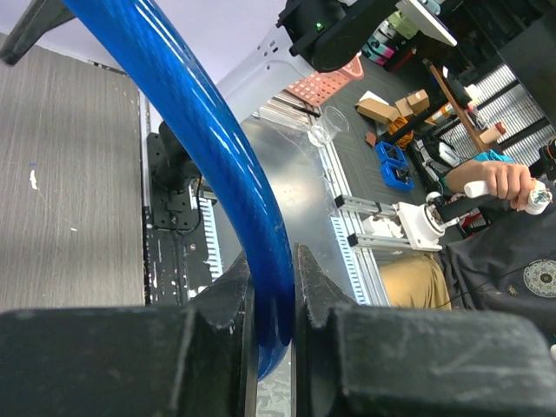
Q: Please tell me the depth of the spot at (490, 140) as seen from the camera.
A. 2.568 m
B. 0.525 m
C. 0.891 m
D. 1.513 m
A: A
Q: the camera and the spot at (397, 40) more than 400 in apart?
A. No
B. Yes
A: A
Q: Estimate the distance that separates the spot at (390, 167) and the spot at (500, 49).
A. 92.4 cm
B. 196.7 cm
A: B
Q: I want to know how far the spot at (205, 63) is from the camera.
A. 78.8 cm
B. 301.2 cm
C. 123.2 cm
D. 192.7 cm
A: A
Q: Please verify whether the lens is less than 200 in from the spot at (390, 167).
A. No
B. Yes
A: B
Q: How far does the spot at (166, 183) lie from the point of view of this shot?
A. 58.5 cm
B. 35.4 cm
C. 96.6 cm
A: A
